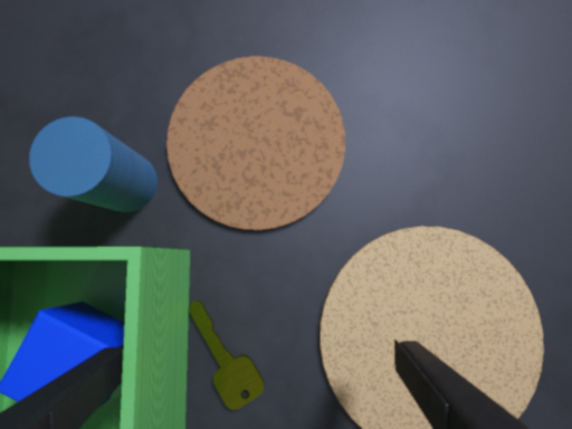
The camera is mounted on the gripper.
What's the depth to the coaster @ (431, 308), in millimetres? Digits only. 167
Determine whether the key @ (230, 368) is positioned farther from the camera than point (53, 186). Yes
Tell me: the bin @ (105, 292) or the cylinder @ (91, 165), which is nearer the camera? cylinder
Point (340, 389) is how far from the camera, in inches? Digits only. 6.4
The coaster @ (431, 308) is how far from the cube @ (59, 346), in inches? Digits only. 6.1
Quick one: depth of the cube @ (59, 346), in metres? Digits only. 0.135
